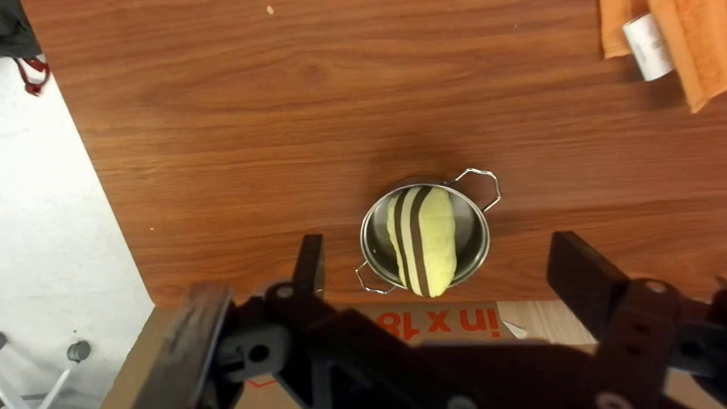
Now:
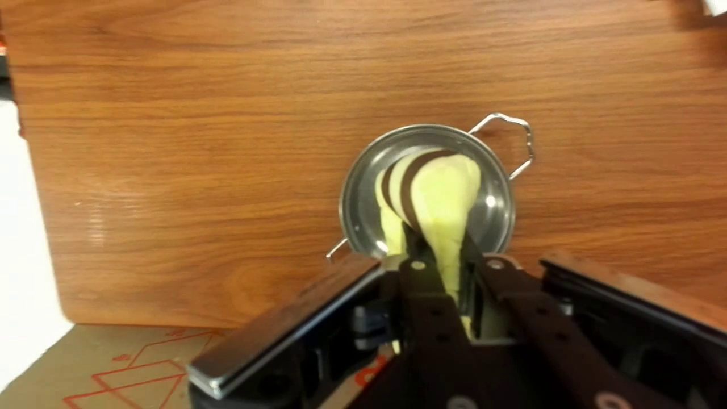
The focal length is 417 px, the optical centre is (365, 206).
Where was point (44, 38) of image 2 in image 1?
[100, 108]
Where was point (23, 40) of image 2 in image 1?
[83, 110]
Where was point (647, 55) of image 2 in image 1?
[593, 104]
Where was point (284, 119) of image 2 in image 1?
[308, 161]
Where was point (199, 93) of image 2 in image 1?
[237, 145]
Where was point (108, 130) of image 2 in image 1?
[167, 175]
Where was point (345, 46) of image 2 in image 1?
[352, 106]
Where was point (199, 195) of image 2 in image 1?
[247, 218]
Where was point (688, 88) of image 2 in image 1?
[624, 128]
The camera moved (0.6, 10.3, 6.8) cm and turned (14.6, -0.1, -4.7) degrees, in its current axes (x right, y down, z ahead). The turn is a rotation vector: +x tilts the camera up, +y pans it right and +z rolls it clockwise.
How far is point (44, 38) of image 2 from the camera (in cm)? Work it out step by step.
Same point in image 1: (100, 108)
Lens distortion: small
Without the rotation = (100, 108) rotated by (-14.6, 0.1, 4.7) degrees = (114, 195)
Parallax in y = 195 - 38 = 157 px
Pixels from centre = 195 - 206 = -11 px
Depth = (focal length * move down - pixels from centre * move ahead) / parallax = (417 * 10.3 - (-11) * 6.8) / 157 = (4295.1 - (-74.8)) / 157 = 4369.9 / 157 = 27.8 cm
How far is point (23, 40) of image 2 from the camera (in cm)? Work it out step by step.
Same point in image 1: (83, 110)
Lens distortion: small
Without the rotation = (83, 110) rotated by (-14.6, 0.1, 4.7) degrees = (97, 196)
Parallax in y = 196 - 40 = 156 px
Pixels from centre = 196 - 206 = -10 px
Depth = (focal length * move down - pixels from centre * move ahead) / parallax = (417 * 10.3 - (-10) * 6.8) / 156 = (4295.1 - (-68)) / 156 = 4363.1 / 156 = 28.0 cm
